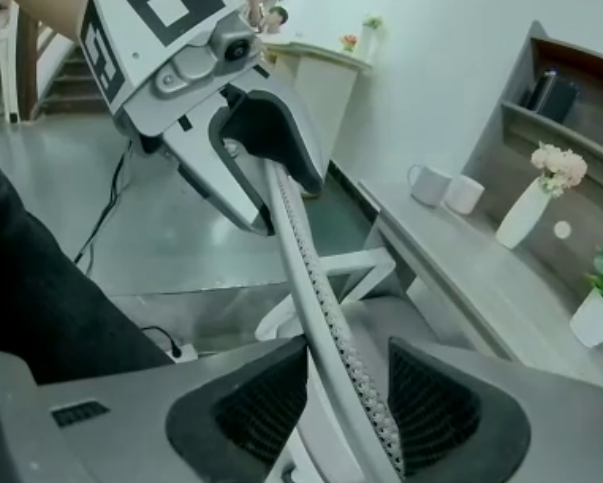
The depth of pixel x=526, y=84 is 41.6 centimeters.
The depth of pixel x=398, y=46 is 93.6 centimeters.
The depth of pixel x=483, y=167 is 59.3 centimeters.
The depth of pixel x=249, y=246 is 93.9 centimeters.
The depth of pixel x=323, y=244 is 106.1 centimeters.
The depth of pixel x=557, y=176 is 32.0 centimeters.
